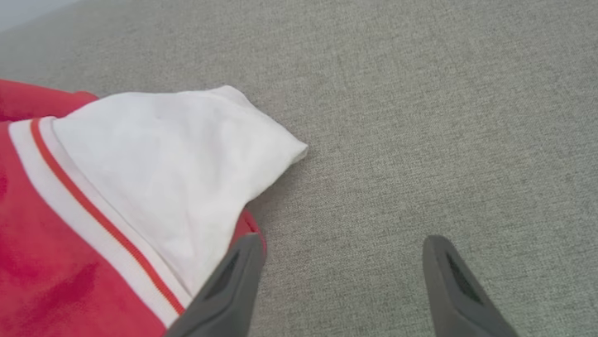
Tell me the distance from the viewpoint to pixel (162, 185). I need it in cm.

17.9cm

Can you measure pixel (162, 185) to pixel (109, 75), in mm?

154mm

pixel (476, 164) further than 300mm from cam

no

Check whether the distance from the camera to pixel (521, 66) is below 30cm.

yes

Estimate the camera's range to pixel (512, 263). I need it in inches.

6.3in

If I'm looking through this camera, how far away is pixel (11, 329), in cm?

16.6cm

